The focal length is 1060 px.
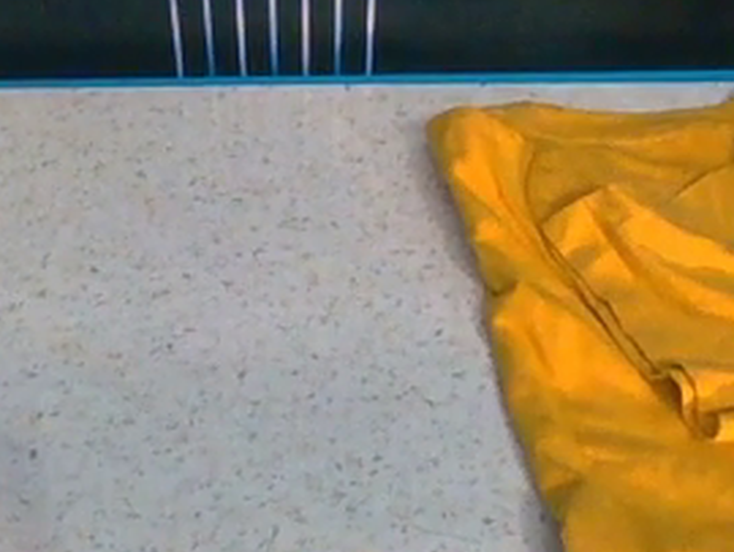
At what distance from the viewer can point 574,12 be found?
24.28 inches

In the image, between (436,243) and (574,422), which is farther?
(436,243)

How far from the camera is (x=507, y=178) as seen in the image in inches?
21.11

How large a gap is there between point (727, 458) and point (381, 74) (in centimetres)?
31.2

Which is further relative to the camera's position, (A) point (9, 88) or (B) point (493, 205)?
(A) point (9, 88)

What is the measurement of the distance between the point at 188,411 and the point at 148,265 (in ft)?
0.294

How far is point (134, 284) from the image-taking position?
498mm

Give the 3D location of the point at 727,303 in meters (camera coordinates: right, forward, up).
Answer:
(0.162, 0.484, -0.013)

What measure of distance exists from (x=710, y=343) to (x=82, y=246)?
0.297m

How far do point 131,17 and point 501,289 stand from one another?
269 mm

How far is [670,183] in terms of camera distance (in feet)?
1.814

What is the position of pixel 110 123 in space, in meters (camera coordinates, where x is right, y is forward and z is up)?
(-0.141, 0.578, 0.083)

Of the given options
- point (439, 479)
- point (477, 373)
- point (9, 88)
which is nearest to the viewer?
point (439, 479)

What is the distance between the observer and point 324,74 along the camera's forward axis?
63.5 centimetres

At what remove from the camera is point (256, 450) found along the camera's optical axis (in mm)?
439

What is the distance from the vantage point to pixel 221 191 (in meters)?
0.544

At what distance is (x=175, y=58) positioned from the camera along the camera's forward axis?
0.620 meters

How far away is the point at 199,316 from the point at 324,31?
0.688ft

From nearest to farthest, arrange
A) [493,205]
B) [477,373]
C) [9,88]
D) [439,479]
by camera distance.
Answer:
[439,479], [477,373], [493,205], [9,88]

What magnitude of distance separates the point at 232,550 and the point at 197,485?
33 mm

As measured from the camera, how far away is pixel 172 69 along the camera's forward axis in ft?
2.049

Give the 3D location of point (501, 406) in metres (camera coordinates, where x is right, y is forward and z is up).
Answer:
(0.058, 0.460, -0.057)

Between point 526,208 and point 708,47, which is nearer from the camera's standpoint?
point 526,208
